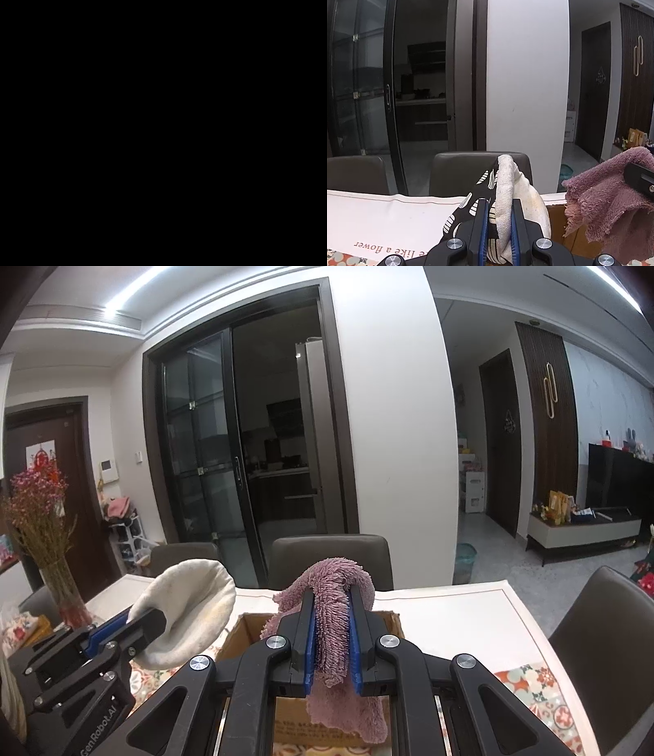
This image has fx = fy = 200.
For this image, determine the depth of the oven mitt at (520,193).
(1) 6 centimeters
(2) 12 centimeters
(2)
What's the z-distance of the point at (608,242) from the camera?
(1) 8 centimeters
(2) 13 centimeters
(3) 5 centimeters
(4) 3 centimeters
(2)
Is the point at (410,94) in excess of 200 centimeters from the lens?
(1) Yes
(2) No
(1)
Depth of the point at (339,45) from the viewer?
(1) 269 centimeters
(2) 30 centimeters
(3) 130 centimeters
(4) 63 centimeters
(3)
